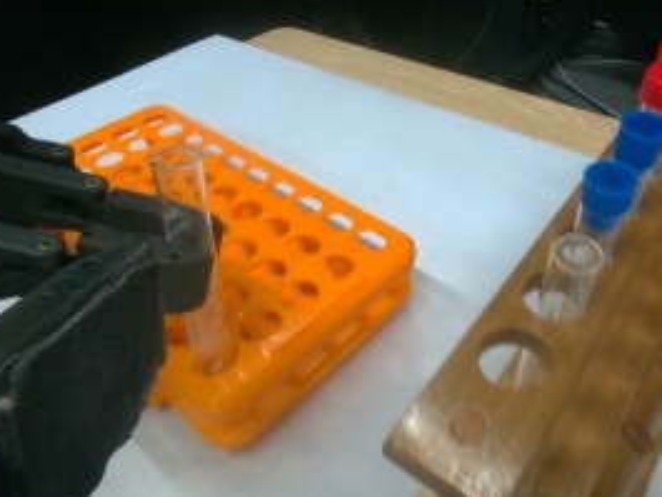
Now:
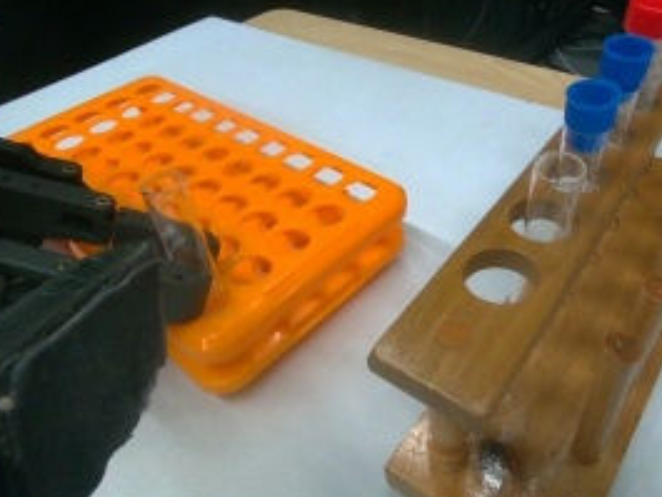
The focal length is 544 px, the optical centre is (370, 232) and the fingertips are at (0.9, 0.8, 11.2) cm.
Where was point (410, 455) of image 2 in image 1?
out of view
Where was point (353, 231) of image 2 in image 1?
[363, 285]
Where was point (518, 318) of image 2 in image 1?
[533, 407]
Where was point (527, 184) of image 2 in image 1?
[543, 261]
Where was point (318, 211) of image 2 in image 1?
[328, 261]
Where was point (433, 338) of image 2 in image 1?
[449, 428]
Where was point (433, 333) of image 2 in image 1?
[449, 422]
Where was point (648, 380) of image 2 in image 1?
[655, 456]
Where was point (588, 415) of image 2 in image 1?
[597, 495]
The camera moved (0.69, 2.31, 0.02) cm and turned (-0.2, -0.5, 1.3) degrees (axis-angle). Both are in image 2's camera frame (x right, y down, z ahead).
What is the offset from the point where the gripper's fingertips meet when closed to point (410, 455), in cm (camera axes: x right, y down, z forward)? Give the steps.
Same point in image 1: out of view, so can't triangulate
Estimated depth ~ 19.5 cm
Right of the camera = (x - centre x) * depth / focal length = (410 - 370) * 19.5 / 544 = 1.4 cm
Down from the camera = (y - centre y) * depth / focal length = (455 - 232) * 19.5 / 544 = 8.0 cm
Offset = (right, down, depth) - fingertips = (1.4, 8.0, 19.5) - (0.9, 0.8, 11.2) = (0.5, 7.2, 8.3) cm
Between the fingers? no
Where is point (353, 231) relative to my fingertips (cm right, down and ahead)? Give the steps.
Same point in image 1: (363, 285)
Lens distortion: small
Corrected for the turn = (363, 285) rotated by (0.2, 0.5, -1.3) degrees = (369, 283)
Disparity in y = 283 - 231 = 52 px
Pixels from centre = 283 - 232 = 51 px
Depth = (focal length * move down - pixels from centre * move ahead) / disparity = (544 * 2.31 - 51 * 0.02) / 52 = (1256.64 - 1.02) / 52 = 1255.62 / 52 = 24.1 cm
Right of the camera = (x - centre x) * depth / focal length = (353 - 370) * 24.1 / 544 = -0.8 cm
Down from the camera = (y - centre y) * depth / focal length = (231 - 232) * 24.1 / 544 = 0.0 cm
Offset = (right, down, depth) - fingertips = (-0.8, 0.0, 24.1) - (0.9, 0.8, 11.2) = (-1.7, -0.8, 12.9) cm
Between the fingers? no
